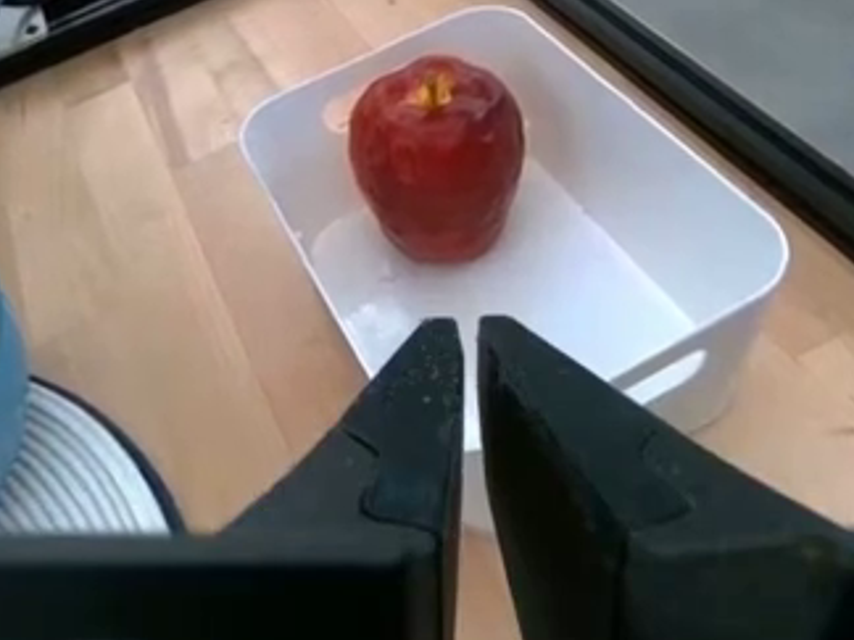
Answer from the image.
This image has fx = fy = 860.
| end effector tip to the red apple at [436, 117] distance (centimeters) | 23.8 |
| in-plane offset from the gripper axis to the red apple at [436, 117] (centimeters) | 1.2 to the right; 2.4 down |
